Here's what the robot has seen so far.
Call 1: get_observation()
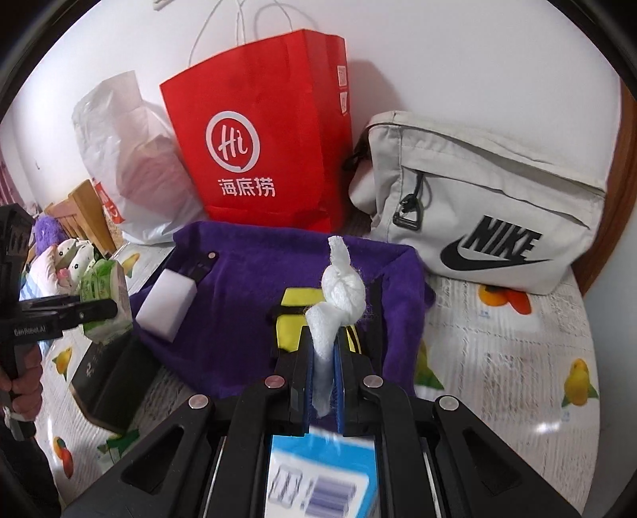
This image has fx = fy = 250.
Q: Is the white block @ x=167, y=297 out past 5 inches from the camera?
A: yep
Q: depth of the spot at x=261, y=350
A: 9.3 inches
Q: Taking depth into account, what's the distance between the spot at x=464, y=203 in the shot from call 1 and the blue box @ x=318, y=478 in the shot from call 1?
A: 10.3 inches
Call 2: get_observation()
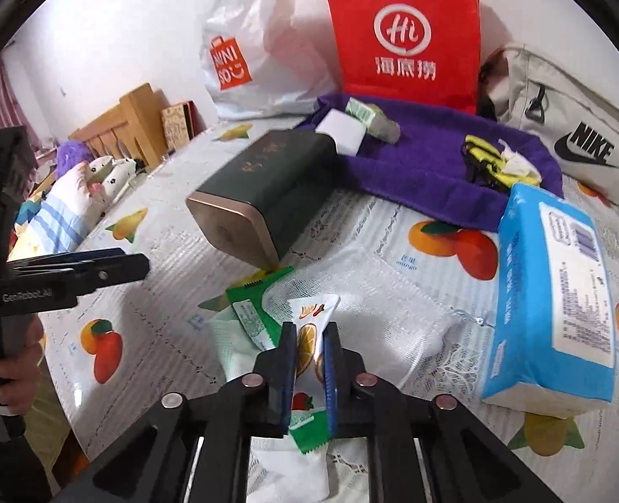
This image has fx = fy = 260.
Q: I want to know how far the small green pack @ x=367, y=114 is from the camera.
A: 11.0 inches
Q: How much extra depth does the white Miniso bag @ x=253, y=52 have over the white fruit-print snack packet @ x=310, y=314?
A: 7.2 inches
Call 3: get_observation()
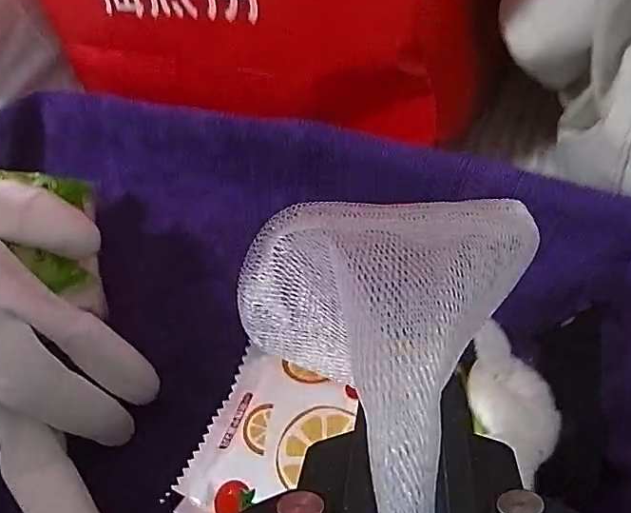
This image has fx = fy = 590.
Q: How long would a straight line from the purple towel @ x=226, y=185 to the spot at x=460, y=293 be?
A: 6.7 inches
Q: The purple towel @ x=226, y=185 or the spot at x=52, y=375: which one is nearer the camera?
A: the spot at x=52, y=375
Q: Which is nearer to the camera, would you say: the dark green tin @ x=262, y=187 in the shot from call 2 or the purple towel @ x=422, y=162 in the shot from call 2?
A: the dark green tin
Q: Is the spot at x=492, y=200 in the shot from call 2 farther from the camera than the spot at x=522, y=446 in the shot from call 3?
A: yep
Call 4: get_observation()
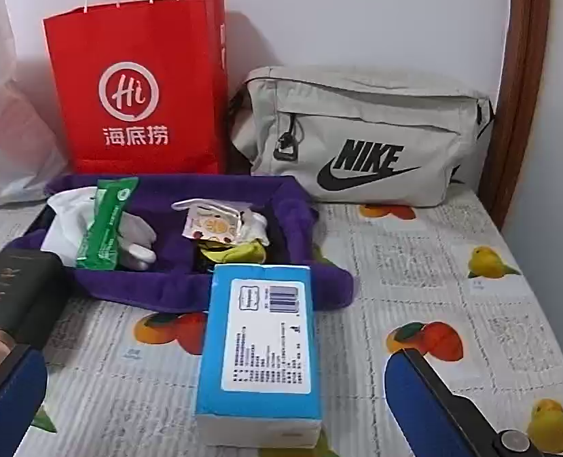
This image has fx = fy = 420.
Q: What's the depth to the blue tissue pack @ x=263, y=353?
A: 12.0 inches
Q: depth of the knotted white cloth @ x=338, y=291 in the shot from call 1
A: 5.1 inches
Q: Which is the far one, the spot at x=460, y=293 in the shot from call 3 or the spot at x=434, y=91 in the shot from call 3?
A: the spot at x=434, y=91 in the shot from call 3
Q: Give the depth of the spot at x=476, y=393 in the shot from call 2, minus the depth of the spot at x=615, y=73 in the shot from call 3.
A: -2.3 inches
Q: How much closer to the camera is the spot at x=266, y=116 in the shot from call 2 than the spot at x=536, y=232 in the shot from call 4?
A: 7.9 inches
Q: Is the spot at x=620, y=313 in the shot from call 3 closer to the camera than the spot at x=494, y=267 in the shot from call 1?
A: yep
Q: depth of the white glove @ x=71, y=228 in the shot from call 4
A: 16.9 inches
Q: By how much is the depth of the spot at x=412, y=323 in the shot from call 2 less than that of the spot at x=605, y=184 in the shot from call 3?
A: 1.2 inches
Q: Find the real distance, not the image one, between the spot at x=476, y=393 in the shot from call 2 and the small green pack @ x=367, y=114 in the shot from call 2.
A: 11.9 inches
